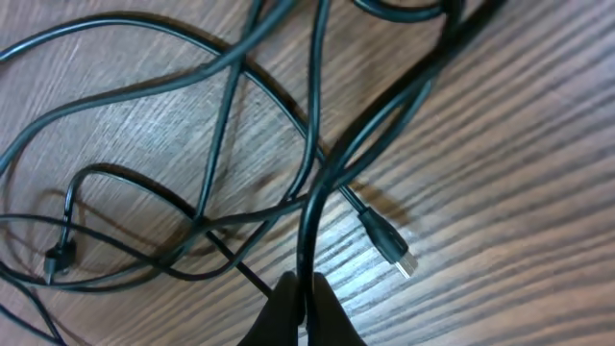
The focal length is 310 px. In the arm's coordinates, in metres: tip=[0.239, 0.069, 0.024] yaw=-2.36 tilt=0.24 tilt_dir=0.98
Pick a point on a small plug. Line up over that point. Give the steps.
Small plug: at (61, 255)
Where the gripper would land: (325, 218)
Error right in the image ≈ -0.155 m
Error up in the image ≈ -0.053 m
Image right, in the arm's axes = (cos(yaw), sin(yaw)) = (cos(-2.36), sin(-2.36)) = (-0.710, -0.704)
Image up, in the arm's axes = (-sin(yaw), cos(yaw)) = (0.704, -0.710)
Move = error right * image right + error up * image up = -0.155 * (-0.710, -0.704) + (-0.053) * (0.704, -0.710) = (0.073, 0.147) m
Goal = tip + move = (0.239, 0.069) + (0.073, 0.147) = (0.312, 0.216) m
Distance to move = sqrt(0.073^2 + 0.147^2) = 0.164 m
Already lined up (within 0.02 m)? 0.164 >= 0.02, so no
